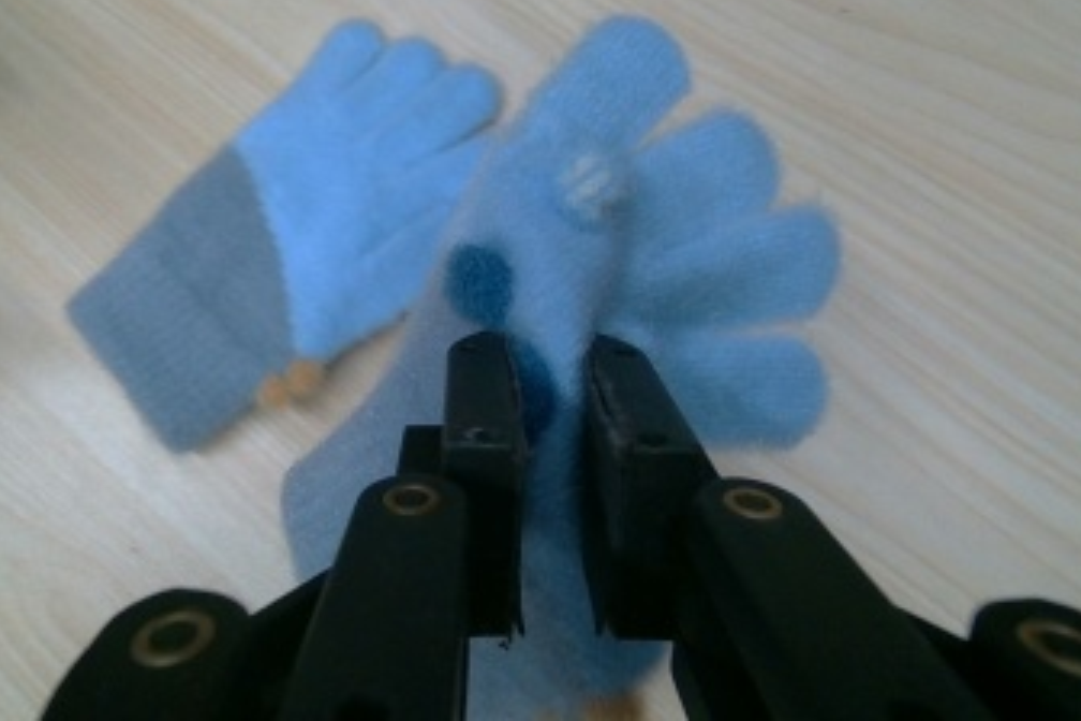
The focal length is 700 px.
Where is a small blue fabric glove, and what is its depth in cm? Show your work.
Pixel: (278, 262)
Endpoints: (139, 403), (470, 65)
Apparent span = sqrt((470 - 139)**2 + (403 - 65)**2) = 473 px
Real span ~ 13.4 cm
Depth = focal length * real span / apparent span = 700 * 13.4 / 473 = 19.8 cm
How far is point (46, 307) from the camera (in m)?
0.21
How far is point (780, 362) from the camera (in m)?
0.11
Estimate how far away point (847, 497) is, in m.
0.18
